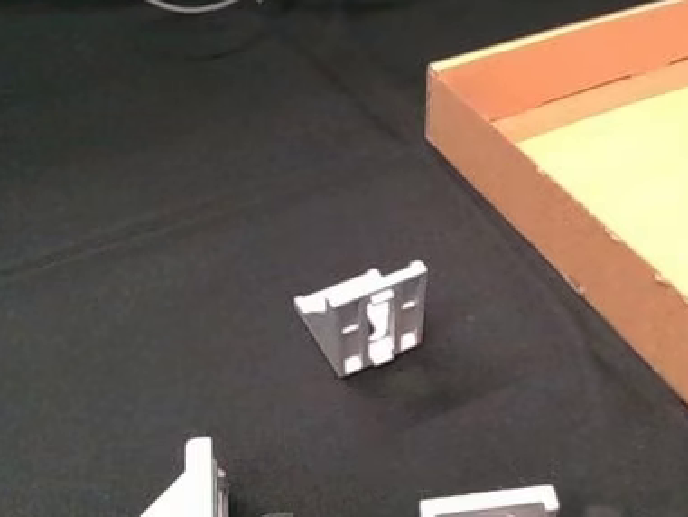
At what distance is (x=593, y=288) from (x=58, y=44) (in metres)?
0.34

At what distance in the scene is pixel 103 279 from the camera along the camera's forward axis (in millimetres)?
296

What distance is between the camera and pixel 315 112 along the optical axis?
375 millimetres

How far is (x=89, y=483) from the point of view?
231mm

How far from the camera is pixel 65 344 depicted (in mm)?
272

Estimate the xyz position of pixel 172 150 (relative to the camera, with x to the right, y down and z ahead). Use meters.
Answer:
(-0.083, -0.052, 0.355)

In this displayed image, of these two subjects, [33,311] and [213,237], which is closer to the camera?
[33,311]

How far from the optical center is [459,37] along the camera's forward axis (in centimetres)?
43.0

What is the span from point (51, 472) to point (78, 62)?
262 mm

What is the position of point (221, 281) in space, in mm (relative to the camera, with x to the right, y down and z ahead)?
(-50, 9, 292)

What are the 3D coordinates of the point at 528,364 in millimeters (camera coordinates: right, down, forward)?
(68, 39, 258)

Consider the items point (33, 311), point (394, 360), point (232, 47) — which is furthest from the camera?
point (232, 47)

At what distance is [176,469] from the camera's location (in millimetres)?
233

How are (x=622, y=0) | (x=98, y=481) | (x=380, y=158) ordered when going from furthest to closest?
(x=622, y=0) > (x=380, y=158) > (x=98, y=481)

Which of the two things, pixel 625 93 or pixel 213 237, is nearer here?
pixel 213 237

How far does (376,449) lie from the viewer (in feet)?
0.77

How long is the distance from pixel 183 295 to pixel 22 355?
0.204 ft

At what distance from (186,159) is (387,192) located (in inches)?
3.91

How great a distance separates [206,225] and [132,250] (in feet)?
0.11

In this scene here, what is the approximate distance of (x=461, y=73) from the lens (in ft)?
1.09

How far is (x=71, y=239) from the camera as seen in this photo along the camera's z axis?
0.31 metres

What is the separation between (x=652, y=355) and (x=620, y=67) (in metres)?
0.19

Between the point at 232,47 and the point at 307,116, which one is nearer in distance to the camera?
the point at 307,116
